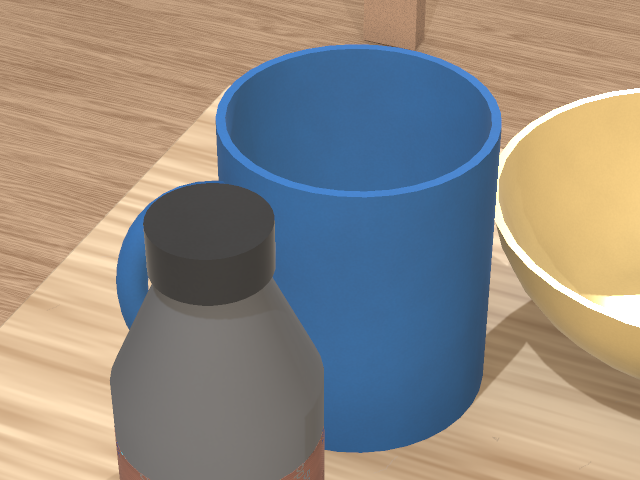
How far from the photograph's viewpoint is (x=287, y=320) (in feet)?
1.261

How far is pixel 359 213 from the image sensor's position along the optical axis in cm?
47.1

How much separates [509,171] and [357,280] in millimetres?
110

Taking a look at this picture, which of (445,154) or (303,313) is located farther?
(445,154)

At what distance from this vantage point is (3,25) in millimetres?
2533

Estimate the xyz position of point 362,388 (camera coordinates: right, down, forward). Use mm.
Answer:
(13, 47, 511)

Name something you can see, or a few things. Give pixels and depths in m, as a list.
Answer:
- mug (368, 250): 0.479 m

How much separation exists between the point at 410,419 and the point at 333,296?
5.8 centimetres

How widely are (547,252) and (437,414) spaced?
8.8 centimetres

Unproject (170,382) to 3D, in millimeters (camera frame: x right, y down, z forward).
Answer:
(-35, 33, 376)

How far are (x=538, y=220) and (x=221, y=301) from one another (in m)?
0.245

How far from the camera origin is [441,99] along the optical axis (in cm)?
53.5

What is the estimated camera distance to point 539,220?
58.8cm

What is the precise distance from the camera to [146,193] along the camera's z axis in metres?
0.646

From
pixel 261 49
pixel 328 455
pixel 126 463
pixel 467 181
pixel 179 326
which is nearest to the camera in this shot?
pixel 179 326

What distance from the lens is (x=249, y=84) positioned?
0.522 m

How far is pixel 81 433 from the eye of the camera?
53.5 centimetres

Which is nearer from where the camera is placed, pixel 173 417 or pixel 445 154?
pixel 173 417
